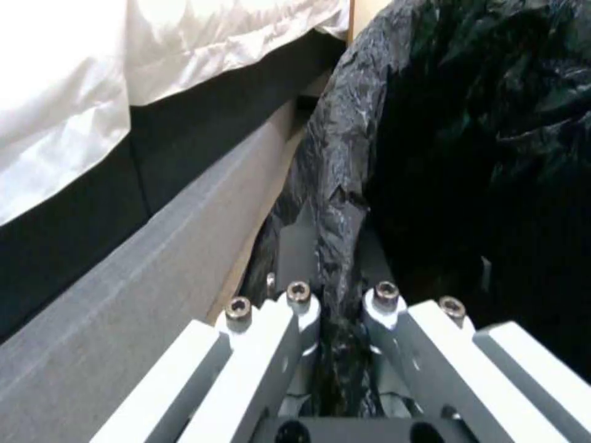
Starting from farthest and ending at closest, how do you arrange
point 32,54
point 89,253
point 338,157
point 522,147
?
point 89,253 > point 32,54 > point 522,147 > point 338,157

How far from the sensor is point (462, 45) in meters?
0.156

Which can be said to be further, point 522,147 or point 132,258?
point 132,258

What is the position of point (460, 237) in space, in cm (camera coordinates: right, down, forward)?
(12.3, 1.0, 22.3)

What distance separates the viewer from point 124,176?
381mm

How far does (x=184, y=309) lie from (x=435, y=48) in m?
0.456

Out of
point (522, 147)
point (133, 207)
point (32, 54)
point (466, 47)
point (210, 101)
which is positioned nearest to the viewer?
point (466, 47)

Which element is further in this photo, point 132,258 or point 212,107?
point 212,107

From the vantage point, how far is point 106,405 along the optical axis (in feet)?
1.229

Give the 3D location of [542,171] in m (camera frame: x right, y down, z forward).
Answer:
(0.154, -0.023, 0.187)

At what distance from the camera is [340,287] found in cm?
9.7

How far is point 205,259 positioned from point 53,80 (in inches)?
12.97

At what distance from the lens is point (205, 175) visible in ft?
1.766

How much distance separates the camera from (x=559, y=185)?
18.4 centimetres

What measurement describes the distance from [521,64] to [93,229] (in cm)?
41.6

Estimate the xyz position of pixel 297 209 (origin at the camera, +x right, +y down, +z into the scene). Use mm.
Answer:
(1, -4, 143)

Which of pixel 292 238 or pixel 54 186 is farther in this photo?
pixel 54 186

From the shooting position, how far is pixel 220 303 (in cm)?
58.5

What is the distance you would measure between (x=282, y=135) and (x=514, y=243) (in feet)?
2.693

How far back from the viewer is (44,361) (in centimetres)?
29.6

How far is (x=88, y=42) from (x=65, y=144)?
0.222 ft

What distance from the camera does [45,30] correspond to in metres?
0.212

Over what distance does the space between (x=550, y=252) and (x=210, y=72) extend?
425mm
